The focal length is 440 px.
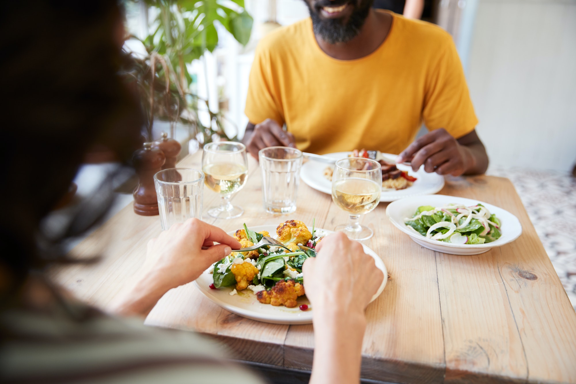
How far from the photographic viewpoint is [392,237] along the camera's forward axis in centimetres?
108

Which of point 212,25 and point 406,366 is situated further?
point 212,25

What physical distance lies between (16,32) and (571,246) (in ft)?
10.4

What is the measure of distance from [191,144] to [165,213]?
2.46 meters

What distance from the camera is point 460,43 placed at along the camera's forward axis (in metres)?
4.07

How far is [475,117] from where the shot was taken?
180 centimetres

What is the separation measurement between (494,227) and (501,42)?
11.4 ft

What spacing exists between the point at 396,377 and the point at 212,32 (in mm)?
2394

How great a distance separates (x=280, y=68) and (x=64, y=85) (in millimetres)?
1647

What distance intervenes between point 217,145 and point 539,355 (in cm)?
96

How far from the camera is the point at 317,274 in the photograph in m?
0.73

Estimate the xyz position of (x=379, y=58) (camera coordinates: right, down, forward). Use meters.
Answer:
(0.38, -0.56, 1.84)

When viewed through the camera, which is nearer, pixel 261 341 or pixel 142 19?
pixel 261 341

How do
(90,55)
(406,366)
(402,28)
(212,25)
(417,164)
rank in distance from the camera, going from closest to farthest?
1. (90,55)
2. (406,366)
3. (417,164)
4. (402,28)
5. (212,25)

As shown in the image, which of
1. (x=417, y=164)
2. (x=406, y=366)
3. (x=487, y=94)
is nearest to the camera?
(x=406, y=366)

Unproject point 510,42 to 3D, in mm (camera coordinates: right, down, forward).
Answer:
(1981, -1332, 3891)

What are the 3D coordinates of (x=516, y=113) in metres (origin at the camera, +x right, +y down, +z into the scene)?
(2.15, -0.74, 4.11)

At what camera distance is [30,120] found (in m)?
0.34

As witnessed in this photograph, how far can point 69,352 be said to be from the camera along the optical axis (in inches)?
13.6

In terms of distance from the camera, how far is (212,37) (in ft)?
8.70

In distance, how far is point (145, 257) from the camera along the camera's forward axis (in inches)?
37.4

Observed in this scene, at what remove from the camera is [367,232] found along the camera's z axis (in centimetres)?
110

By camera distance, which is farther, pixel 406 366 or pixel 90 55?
pixel 406 366
